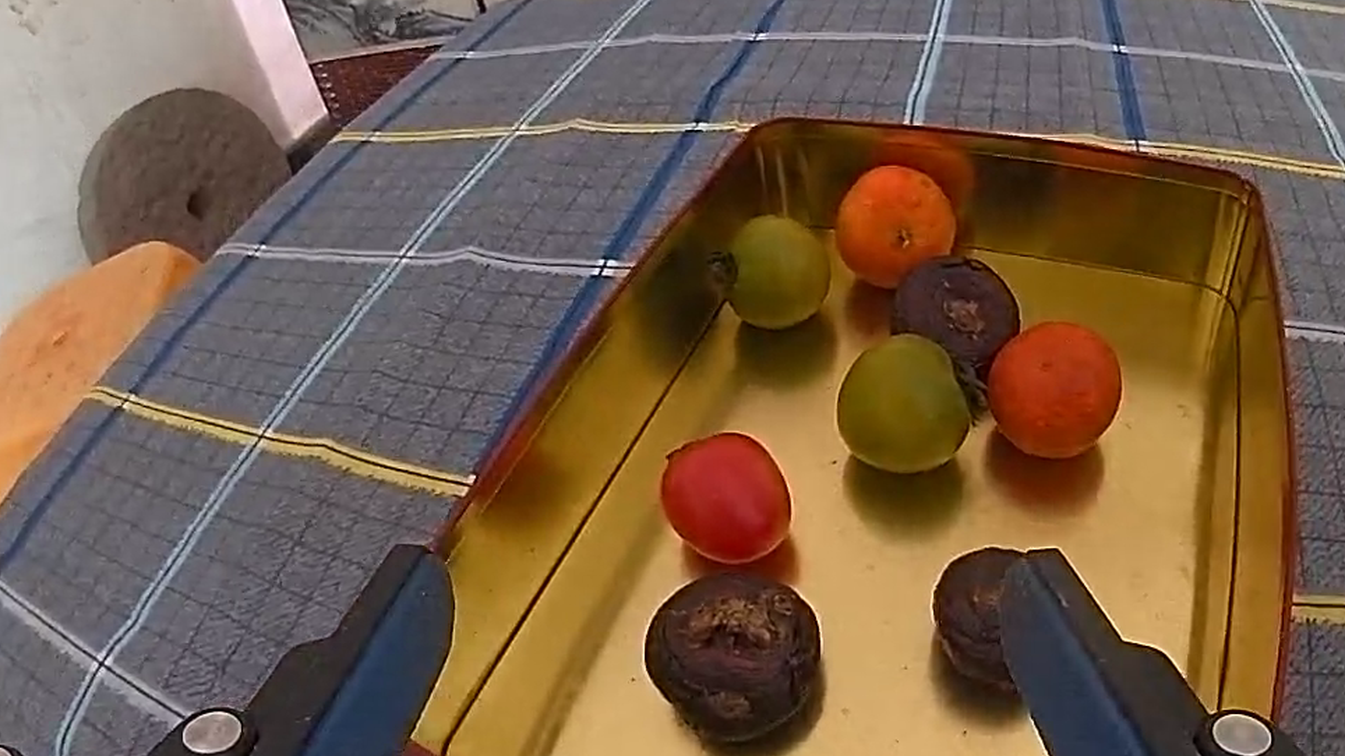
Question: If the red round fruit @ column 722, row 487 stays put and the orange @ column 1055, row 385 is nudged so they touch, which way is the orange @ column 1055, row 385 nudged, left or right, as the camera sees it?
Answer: left

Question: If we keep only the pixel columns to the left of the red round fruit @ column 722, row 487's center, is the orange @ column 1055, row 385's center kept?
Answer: no

